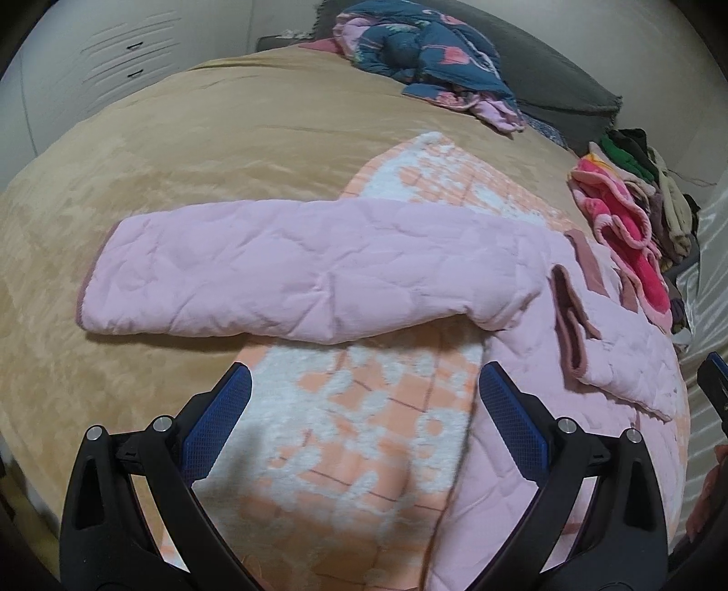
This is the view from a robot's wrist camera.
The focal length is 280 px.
In this photo, of point (x=433, y=109) and point (x=224, y=465), the more distant one is point (x=433, y=109).
Point (x=144, y=323) sits 160 millimeters from the camera.
Between point (x=291, y=163) and point (x=334, y=80), the one closer to the camera is point (x=291, y=163).
Measured from the camera, the farther of point (x=515, y=222) and point (x=574, y=364) is point (x=515, y=222).
The estimated distance from point (x=574, y=364) to point (x=515, y=222) is 224 millimeters.
